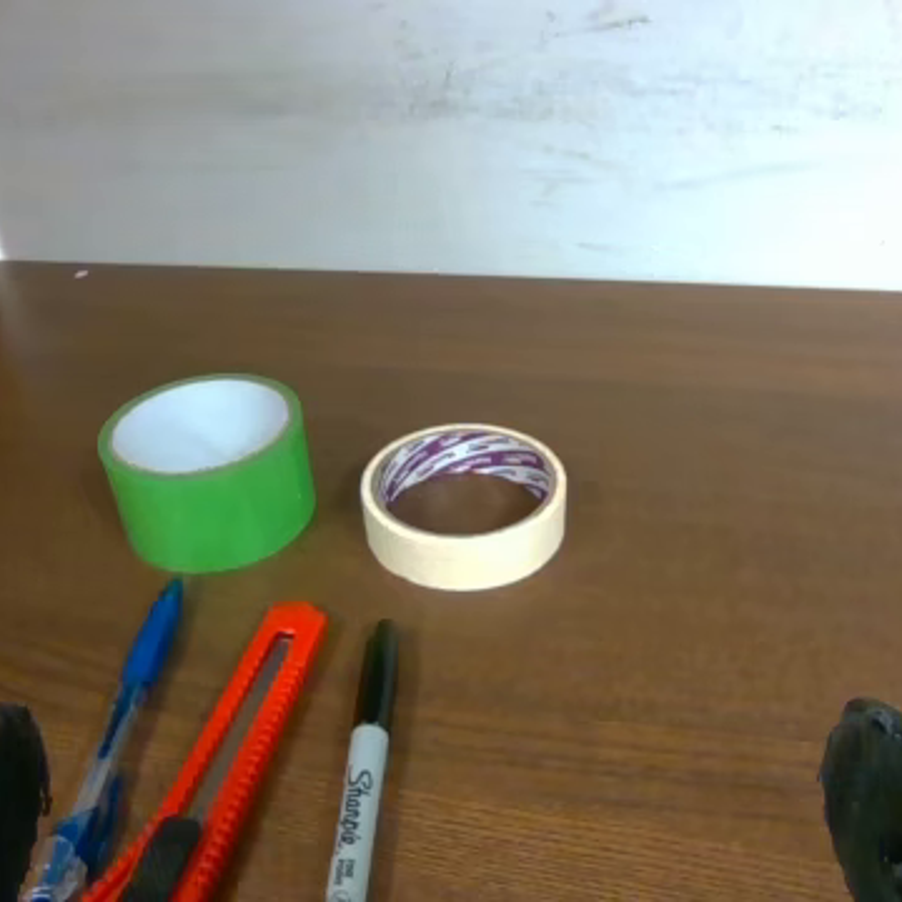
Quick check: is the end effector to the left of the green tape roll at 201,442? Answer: no
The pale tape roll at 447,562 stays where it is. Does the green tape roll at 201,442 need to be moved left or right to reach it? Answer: right
